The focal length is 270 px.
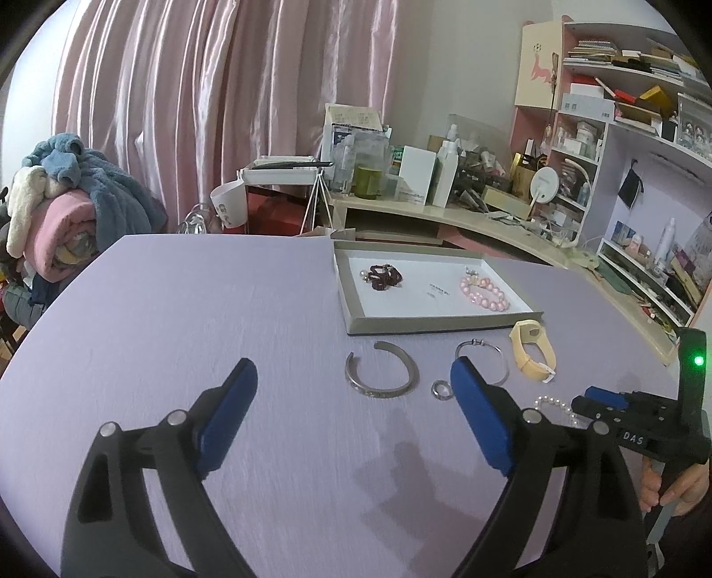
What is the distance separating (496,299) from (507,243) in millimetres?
575

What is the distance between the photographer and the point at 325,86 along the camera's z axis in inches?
34.02

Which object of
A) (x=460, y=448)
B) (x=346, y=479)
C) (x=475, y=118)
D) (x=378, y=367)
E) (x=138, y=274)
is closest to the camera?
(x=346, y=479)

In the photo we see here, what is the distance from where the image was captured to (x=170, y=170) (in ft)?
2.780

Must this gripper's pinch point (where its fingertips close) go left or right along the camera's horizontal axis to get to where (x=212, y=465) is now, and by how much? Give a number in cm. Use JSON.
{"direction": "left", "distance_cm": 3.9}

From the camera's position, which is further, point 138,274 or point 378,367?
point 138,274

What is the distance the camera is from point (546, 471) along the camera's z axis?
4.4cm

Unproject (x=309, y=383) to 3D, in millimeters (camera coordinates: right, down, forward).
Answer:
(-42, 84, 235)

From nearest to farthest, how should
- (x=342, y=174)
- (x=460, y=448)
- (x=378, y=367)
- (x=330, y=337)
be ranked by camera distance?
(x=460, y=448)
(x=378, y=367)
(x=330, y=337)
(x=342, y=174)

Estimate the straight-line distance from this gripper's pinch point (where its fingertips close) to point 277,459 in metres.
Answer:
0.114

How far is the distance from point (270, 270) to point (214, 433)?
33.7 centimetres

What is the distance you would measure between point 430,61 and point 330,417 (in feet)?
4.335

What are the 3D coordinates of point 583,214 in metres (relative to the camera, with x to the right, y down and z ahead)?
(0.906, -0.304, 0.774)

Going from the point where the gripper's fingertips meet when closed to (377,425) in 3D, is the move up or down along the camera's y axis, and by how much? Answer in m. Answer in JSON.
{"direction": "down", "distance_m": 0.077}

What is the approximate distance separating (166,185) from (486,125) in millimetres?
1452

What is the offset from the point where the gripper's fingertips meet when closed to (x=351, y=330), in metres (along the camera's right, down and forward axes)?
(-0.004, 0.008, 0.157)

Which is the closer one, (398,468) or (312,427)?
(398,468)

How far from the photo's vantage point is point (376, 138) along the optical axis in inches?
30.22

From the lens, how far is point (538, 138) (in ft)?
3.427

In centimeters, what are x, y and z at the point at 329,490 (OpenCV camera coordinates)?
(-1.8, 14.1, 15.5)

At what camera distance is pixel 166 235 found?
445mm

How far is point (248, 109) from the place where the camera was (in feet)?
2.732

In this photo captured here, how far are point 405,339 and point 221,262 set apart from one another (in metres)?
0.291

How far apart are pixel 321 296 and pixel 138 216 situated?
2.986ft

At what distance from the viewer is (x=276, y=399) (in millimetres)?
214

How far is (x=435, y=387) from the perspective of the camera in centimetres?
24.6

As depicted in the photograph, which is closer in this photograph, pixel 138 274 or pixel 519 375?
pixel 519 375
